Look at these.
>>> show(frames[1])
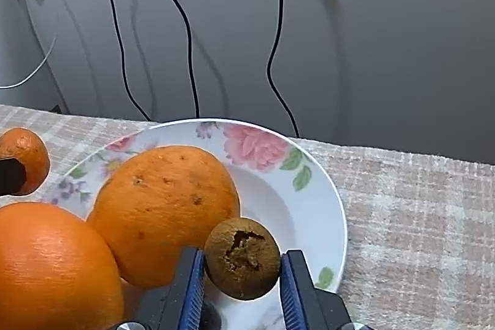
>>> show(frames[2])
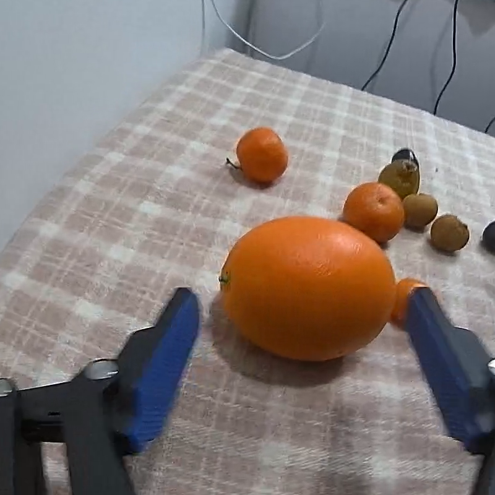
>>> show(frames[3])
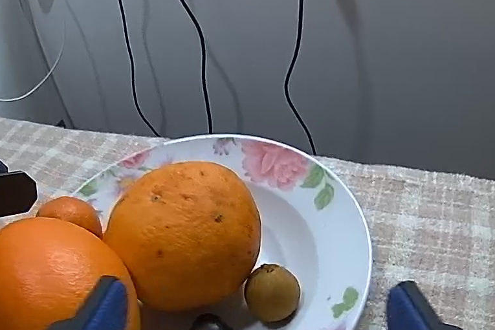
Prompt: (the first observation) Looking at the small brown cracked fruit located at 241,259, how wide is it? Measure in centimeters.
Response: 2.3

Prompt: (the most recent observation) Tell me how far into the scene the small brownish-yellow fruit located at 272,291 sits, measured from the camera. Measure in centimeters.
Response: 16.7

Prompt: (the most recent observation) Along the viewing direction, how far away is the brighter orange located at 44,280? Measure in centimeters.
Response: 11.7

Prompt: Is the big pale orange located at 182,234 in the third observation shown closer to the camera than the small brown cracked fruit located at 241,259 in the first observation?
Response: No

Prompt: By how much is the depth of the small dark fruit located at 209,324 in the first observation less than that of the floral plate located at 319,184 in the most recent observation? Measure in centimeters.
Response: 5.0

